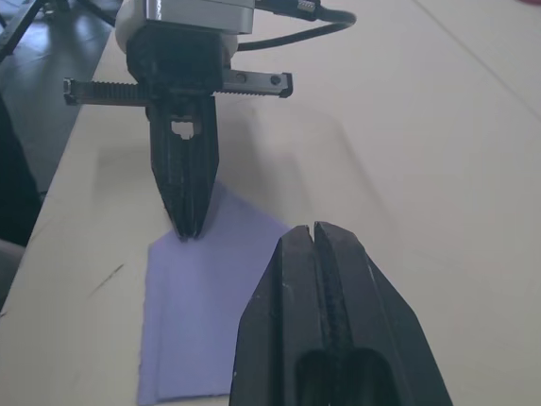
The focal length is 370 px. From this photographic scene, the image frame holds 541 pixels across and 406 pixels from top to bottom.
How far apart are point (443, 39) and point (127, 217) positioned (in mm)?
404

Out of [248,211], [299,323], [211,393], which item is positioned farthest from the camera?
[248,211]

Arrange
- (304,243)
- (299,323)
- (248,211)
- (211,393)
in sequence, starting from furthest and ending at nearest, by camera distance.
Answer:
(248,211) > (211,393) > (304,243) > (299,323)

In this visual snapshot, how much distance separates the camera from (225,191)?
8.60 inches

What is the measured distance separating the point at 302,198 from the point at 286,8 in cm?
10.2

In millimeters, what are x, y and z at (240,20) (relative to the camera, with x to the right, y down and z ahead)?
(-12, -73, 147)

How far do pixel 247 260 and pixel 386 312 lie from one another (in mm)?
127

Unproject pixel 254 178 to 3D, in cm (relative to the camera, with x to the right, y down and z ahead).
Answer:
(-1.0, -1.5, 22.6)

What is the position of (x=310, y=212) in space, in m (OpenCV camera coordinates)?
(0.023, 0.006, 0.211)

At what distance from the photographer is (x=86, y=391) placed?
14.4 centimetres

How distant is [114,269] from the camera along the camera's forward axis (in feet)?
0.584

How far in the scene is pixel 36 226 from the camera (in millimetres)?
191

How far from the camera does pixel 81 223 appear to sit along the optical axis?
194 mm

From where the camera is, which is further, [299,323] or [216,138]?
[216,138]

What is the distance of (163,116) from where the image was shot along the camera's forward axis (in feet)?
0.581

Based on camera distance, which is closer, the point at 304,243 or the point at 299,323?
the point at 299,323

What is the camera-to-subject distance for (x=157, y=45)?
15.4cm

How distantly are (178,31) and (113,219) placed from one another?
4.04 inches

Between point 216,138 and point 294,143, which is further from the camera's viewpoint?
point 294,143

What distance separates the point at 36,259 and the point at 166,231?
0.061m

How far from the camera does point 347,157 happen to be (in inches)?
9.91

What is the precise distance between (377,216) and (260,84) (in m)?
0.104

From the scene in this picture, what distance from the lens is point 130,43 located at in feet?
0.576
